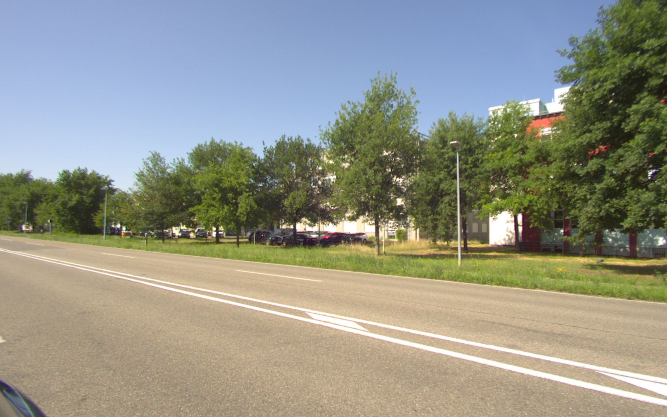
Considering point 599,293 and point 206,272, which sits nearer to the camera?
point 599,293

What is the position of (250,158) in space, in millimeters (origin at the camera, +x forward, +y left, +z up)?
(35581, 7365, 4339)

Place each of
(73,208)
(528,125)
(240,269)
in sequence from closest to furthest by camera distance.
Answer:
1. (240,269)
2. (528,125)
3. (73,208)

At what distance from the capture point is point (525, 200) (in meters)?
28.9

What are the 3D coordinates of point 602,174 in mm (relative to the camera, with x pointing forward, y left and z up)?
(15890, -10959, 1342)

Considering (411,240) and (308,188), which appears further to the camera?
(411,240)

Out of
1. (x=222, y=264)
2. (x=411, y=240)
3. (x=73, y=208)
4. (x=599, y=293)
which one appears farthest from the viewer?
(x=73, y=208)

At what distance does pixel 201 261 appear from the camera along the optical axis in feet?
62.1

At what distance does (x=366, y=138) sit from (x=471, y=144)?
13488mm

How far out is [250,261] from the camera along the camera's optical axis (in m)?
18.2

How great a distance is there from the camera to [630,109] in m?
14.4

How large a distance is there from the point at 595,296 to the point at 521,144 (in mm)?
24800

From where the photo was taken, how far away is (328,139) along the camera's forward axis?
2451 centimetres

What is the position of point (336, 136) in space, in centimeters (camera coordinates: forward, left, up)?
(2358, -17, 419)

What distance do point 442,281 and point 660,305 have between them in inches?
206

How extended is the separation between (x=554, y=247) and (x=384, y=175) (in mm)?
23209

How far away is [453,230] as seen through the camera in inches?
1309

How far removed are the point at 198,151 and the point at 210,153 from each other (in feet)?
5.32

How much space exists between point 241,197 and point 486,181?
2128 cm

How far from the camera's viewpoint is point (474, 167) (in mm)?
33714

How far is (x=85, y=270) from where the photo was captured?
1307cm

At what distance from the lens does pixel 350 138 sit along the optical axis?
24.0 meters
